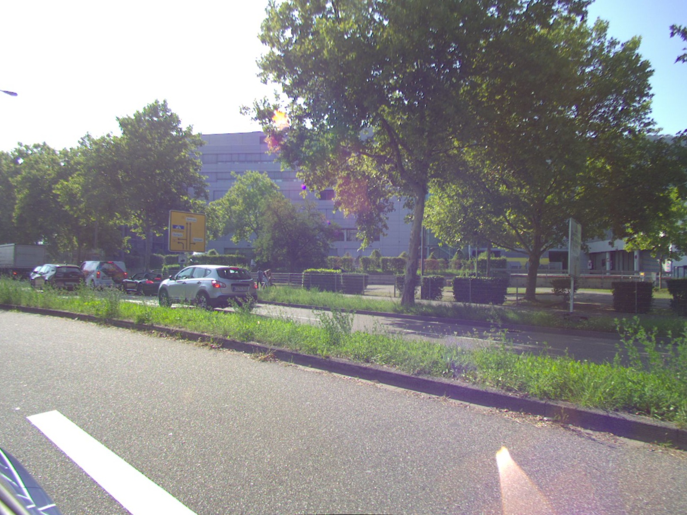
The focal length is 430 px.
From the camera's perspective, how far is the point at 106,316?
35.0ft

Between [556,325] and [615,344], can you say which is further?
[556,325]

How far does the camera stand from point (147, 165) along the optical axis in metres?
29.7

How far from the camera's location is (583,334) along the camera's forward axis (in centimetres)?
1078

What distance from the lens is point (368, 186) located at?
21.0 metres

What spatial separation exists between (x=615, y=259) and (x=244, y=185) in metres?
60.0

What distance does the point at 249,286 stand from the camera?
13.1m

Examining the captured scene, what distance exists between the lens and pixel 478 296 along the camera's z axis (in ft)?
74.6

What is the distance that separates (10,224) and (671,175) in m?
60.0

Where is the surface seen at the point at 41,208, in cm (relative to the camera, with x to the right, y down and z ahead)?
(-2795, -441, 4029)

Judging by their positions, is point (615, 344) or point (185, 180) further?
point (185, 180)

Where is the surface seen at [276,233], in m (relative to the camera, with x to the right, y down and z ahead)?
(-6.88, -2.40, 44.29)

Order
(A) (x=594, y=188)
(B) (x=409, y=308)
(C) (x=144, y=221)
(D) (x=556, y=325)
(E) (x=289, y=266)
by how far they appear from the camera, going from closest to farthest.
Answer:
(D) (x=556, y=325) < (B) (x=409, y=308) < (A) (x=594, y=188) < (C) (x=144, y=221) < (E) (x=289, y=266)

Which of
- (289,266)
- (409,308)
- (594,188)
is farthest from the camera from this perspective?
(289,266)

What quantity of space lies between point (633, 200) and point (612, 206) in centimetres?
83

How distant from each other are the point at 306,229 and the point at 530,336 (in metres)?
32.7

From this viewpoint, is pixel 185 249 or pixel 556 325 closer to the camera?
pixel 556 325

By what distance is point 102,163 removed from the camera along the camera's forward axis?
29.8 metres

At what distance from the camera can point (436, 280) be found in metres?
24.6

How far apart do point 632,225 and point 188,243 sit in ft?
86.3

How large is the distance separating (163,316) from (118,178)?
25797 millimetres

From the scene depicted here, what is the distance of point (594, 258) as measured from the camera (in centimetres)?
7678

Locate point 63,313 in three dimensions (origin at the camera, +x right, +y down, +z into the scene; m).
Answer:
(-7.54, 1.48, 11.70)
